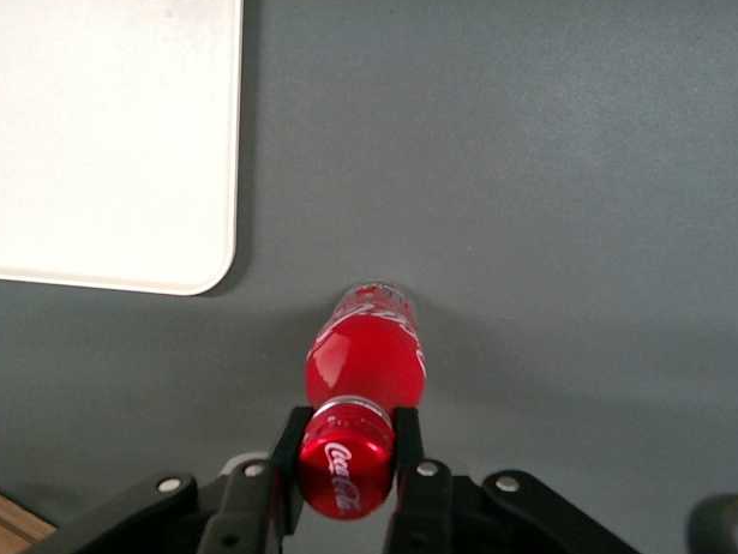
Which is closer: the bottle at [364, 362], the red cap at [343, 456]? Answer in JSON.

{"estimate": "red cap"}

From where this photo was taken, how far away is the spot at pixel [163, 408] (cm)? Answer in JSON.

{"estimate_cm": 31.5}

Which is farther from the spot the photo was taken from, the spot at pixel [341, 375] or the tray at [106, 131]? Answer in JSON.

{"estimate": "tray at [106, 131]"}

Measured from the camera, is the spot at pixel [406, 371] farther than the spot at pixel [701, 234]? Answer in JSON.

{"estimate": false}

